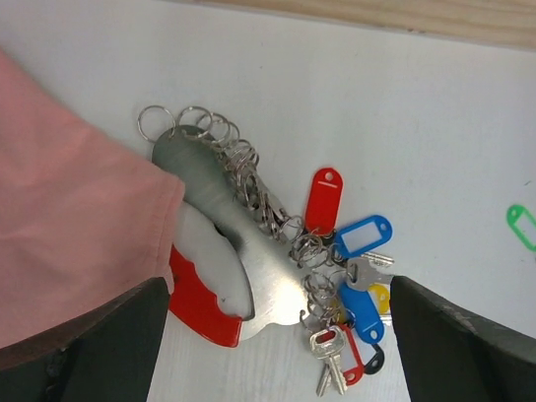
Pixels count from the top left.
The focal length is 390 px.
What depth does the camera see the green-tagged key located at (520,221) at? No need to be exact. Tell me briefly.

About 13 in.

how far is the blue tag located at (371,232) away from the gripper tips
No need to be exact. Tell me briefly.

About 6 in straight-line.

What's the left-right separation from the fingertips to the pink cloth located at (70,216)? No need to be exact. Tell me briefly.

4 in left, approximately.

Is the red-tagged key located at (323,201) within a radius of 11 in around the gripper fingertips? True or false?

true

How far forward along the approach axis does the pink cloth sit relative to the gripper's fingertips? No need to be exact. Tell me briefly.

2 in more.

